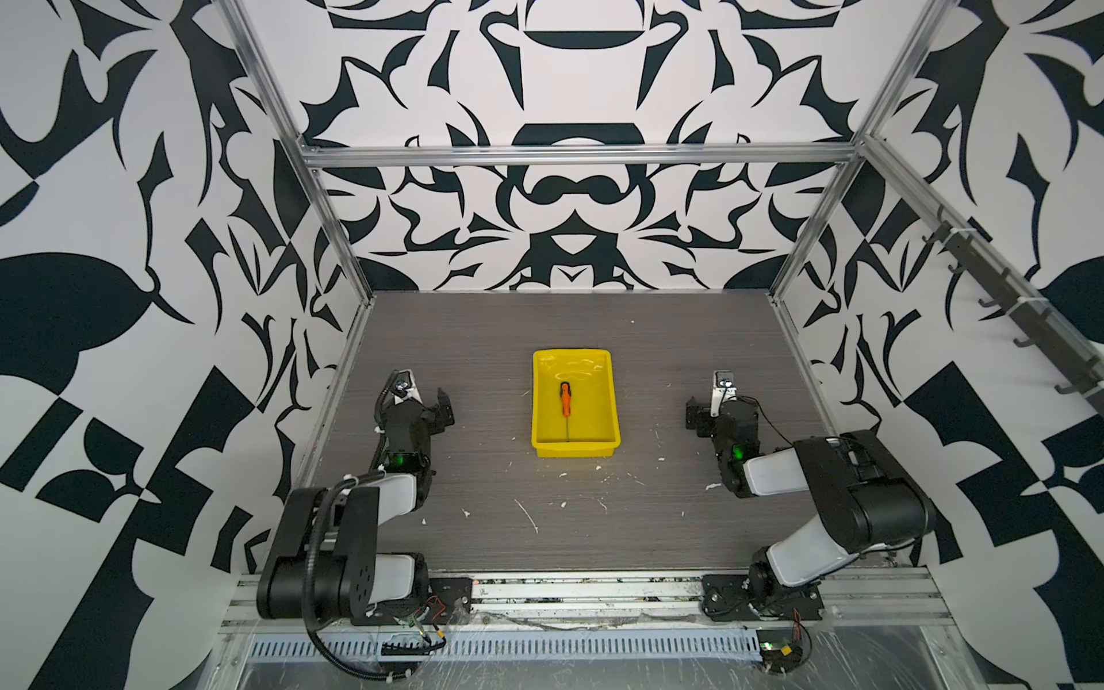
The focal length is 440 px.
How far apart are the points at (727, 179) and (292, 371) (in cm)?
108.2
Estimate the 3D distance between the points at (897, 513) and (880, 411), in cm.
54.0
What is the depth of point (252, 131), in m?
0.825
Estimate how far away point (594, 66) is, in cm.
83.5
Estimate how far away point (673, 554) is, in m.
0.809
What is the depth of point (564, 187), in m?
1.028
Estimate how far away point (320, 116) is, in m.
0.903
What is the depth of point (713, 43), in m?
0.805
